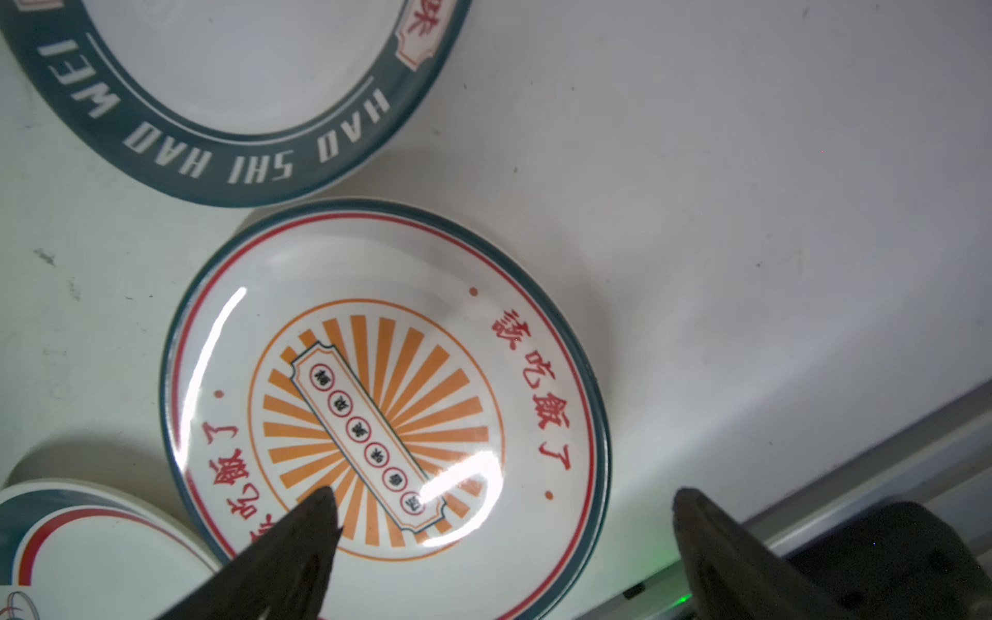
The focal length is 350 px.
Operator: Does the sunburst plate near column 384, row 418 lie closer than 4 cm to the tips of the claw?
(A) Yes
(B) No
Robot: (B) No
